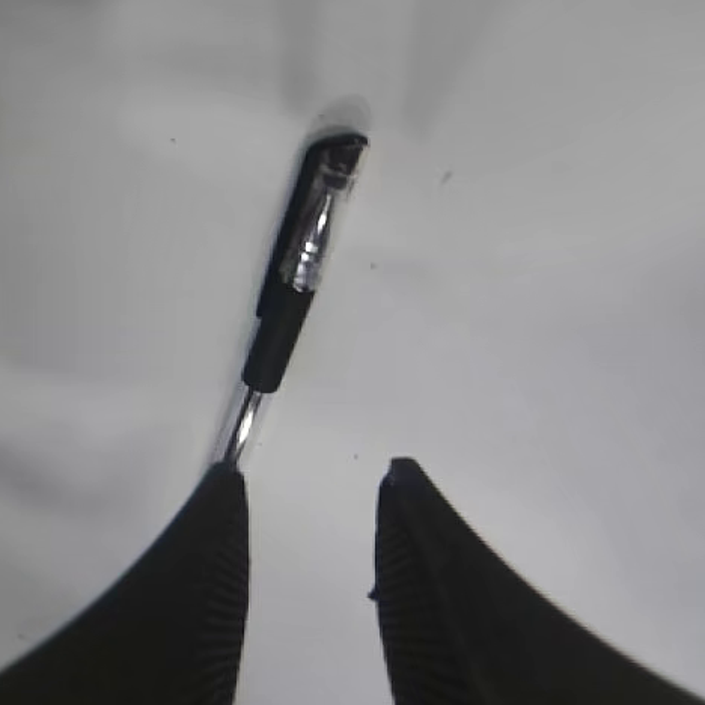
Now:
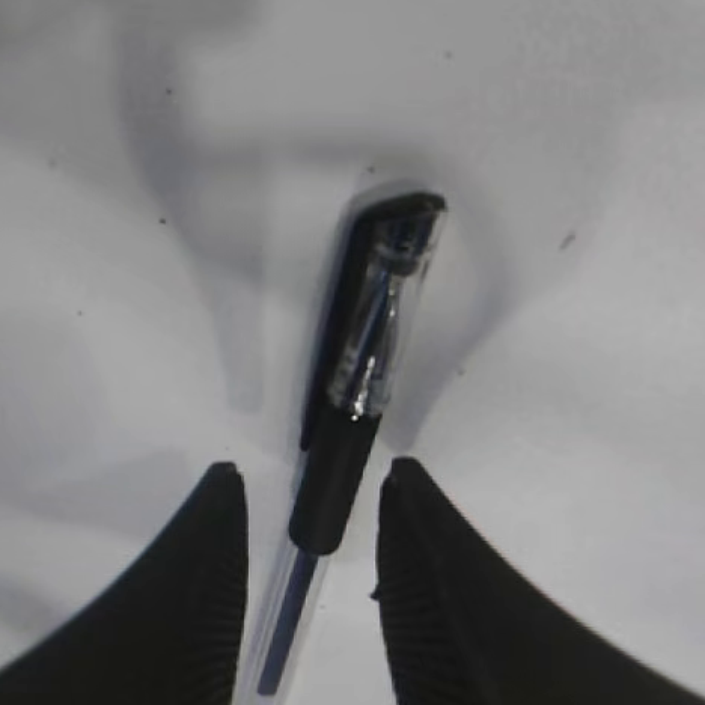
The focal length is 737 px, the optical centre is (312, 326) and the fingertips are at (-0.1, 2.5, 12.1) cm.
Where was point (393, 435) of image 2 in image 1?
[320, 312]
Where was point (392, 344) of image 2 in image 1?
[326, 238]
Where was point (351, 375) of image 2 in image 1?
[297, 260]
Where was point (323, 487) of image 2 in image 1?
[269, 342]
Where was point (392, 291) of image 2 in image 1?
[329, 199]
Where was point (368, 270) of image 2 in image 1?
[314, 183]
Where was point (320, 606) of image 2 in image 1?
[259, 442]
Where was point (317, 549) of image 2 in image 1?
[262, 389]
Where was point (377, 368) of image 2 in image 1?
[317, 253]
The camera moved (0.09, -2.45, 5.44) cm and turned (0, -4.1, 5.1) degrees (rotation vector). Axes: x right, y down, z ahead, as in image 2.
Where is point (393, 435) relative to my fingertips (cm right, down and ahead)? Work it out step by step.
Match in image 1: (320, 312)
Lens distortion: small
Without the rotation = (320, 312) rotated by (0, 4.1, -5.1) degrees = (372, 309)
Parallax in y = 309 - 435 = -126 px
Pixels from centre = 309 - 326 = -17 px
Depth = (focal length * move down - pixels from centre * move ahead) / parallax = (737 * (-2.45) - (-17) * 5.44) / (-126) = (-1805.65 - (-92.48)) / (-126) = -1713.17 / (-126) = 13.6 cm
Right of the camera = (x - centre x) * depth / focal length = (393 - 312) * 13.6 / 737 = 1.5 cm
Down from the camera = (y - centre y) * depth / focal length = (435 - 326) * 13.6 / 737 = 2.0 cm
From the fingertips = (right, down, depth) - fingertips = (1.5, 2.0, 13.6) - (-0.1, 2.5, 12.1) = (1.6, -0.5, 1.5) cm
Would closing now pinch that exact spot? no
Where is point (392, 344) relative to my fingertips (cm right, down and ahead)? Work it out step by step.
Match in image 1: (326, 238)
Lens distortion: small
Without the rotation = (326, 238) rotated by (0, 4.1, -5.1) degrees = (371, 234)
Parallax in y = 234 - 344 = -110 px
Pixels from centre = 234 - 326 = -92 px
Depth = (focal length * move down - pixels from centre * move ahead) / parallax = (737 * (-2.45) - (-92) * 5.44) / (-110) = (-1805.65 - (-500.48)) / (-110) = -1305.17 / (-110) = 11.9 cm
Right of the camera = (x - centre x) * depth / focal length = (392 - 312) * 11.9 / 737 = 1.3 cm
Down from the camera = (y - centre y) * depth / focal length = (344 - 326) * 11.9 / 737 = 0.3 cm
From the fingertips = (right, down, depth) - fingertips = (1.3, 0.3, 11.9) - (-0.1, 2.5, 12.1) = (1.4, -2.2, -0.2) cm
Would closing now pinch that exact spot? no
